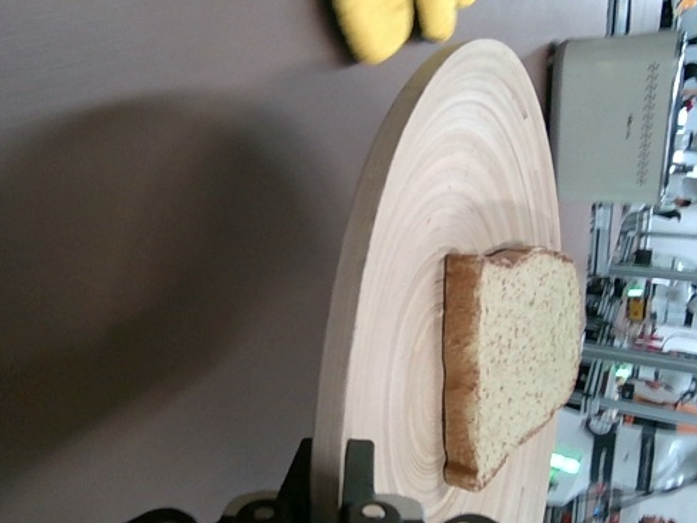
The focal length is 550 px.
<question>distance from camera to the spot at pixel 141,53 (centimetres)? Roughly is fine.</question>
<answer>21 centimetres</answer>
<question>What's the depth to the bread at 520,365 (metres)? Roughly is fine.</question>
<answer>0.28 metres</answer>
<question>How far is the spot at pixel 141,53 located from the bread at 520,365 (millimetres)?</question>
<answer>223 millimetres</answer>
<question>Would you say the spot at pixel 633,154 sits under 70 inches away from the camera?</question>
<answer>Yes</answer>
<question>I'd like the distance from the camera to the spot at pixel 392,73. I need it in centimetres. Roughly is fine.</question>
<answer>39 centimetres</answer>
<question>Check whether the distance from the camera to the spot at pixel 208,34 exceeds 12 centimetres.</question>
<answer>Yes</answer>
